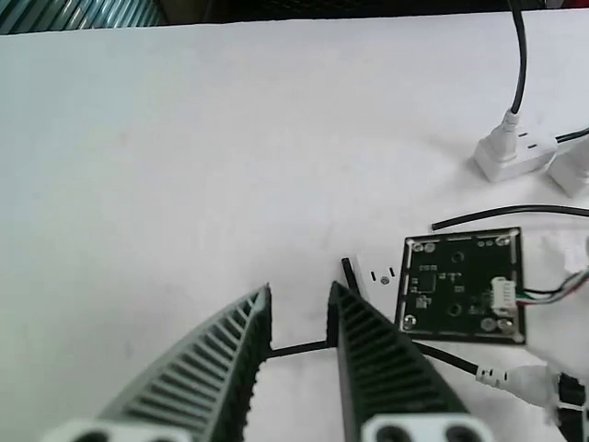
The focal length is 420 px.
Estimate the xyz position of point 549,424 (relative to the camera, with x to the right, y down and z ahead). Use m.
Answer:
(0.134, 0.105, 0.211)

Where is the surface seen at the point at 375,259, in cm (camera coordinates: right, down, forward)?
(5.5, 2.6, 25.5)

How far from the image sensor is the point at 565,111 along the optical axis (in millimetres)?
291

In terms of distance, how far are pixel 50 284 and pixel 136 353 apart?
0.078 meters

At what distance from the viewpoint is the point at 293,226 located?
0.892 feet

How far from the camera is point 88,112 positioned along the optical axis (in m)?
0.342

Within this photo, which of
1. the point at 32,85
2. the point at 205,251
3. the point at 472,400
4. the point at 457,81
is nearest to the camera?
the point at 472,400

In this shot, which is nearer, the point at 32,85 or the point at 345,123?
the point at 345,123

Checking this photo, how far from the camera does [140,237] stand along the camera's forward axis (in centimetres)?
27.9

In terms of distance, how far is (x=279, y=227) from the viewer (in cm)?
27.2

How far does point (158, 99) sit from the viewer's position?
33.9cm

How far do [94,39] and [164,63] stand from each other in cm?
8.3

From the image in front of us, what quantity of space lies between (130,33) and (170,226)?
0.697ft

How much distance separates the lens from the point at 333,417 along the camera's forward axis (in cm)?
22.2

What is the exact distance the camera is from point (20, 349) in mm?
252

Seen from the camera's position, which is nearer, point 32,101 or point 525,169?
point 525,169

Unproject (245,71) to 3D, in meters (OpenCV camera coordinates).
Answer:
(-0.033, -0.117, 0.340)

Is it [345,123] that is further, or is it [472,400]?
[345,123]

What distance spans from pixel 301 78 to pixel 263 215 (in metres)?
0.122

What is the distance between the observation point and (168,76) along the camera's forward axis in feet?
1.146

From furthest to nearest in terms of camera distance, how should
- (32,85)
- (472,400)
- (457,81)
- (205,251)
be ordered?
(32,85) → (457,81) → (205,251) → (472,400)

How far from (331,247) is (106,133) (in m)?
0.199

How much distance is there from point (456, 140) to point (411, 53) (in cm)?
8.5
